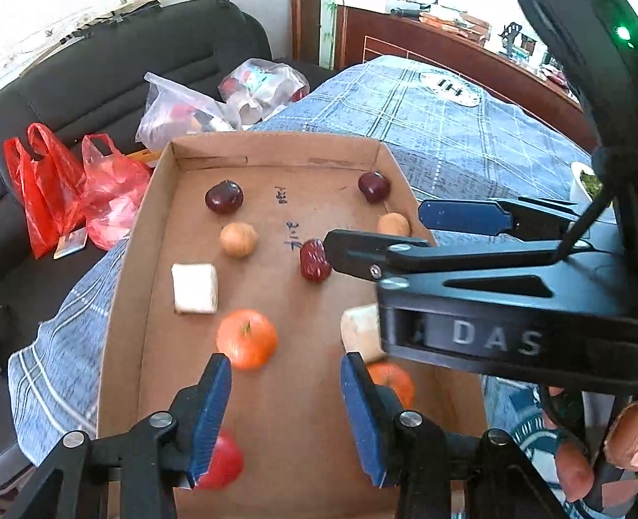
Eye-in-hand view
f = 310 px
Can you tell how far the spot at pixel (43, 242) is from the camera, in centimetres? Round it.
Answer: Somewhere near 58 centimetres.
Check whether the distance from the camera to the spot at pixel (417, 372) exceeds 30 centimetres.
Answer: Nope
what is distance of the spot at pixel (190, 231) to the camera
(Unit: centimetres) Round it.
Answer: The depth is 23 centimetres.
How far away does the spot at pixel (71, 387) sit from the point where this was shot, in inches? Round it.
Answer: Depth: 5 inches.
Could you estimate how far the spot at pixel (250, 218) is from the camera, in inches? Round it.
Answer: Somewhere near 10 inches.
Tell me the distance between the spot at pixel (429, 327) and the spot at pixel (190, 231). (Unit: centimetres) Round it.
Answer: Around 21 centimetres, point to point.
